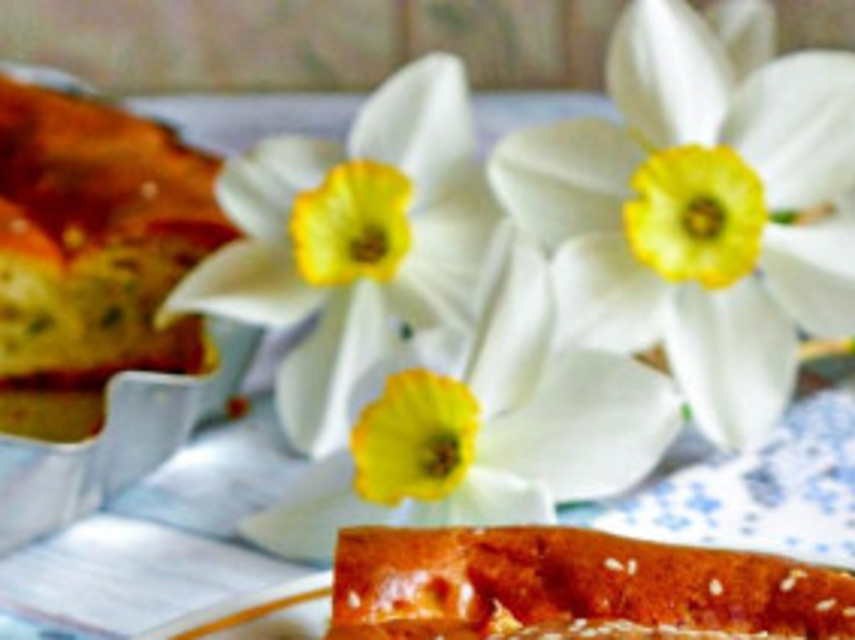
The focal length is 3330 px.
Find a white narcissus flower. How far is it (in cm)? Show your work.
Location: (484, 427)
Opposite edges: (243, 532), (635, 360)
Span in the image = sqrt((635 - 243)**2 + (532 - 360)**2) = 428 px
Actual span ~ 7.6 cm
Distance from the camera = focal length * actual span / span in the image = 3330 * 7.6 / 428 = 59.1 cm
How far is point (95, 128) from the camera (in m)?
0.750
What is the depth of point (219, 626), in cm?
52.6
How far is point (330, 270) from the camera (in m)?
0.632
